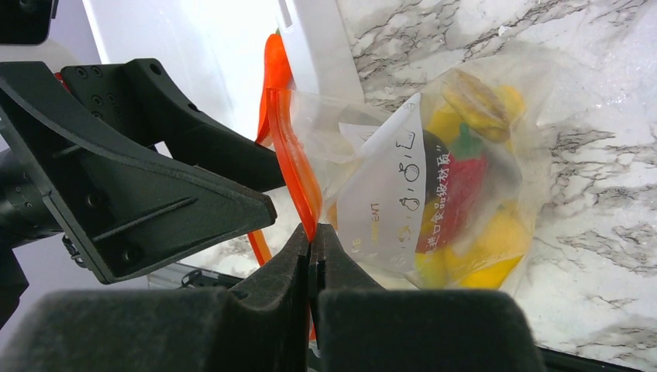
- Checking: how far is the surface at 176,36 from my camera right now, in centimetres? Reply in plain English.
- Close to 51.5 cm.
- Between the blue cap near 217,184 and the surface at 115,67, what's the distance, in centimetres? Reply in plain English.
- I can't tell, because I don't see any blue cap.
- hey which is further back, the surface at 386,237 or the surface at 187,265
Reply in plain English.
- Farther: the surface at 187,265
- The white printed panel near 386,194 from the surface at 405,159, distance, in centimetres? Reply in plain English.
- It comes to 2.0 cm.
